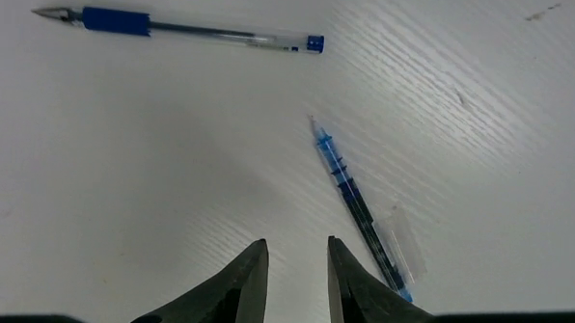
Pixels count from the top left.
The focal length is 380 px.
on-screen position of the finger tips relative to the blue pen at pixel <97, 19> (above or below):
Below.
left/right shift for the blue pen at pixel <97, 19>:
Left: 9.4 centimetres.
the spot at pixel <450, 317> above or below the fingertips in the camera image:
Below.
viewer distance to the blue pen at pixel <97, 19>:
17.6 centimetres.
